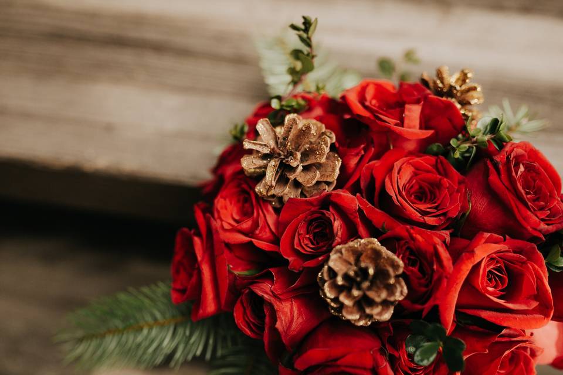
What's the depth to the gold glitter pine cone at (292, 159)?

~266 mm

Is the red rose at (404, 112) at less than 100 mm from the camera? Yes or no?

no

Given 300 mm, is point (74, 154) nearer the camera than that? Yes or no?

no

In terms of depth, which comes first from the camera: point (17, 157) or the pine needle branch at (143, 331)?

the pine needle branch at (143, 331)

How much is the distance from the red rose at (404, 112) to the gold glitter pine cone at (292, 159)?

~60 mm

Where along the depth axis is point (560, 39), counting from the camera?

~409 mm

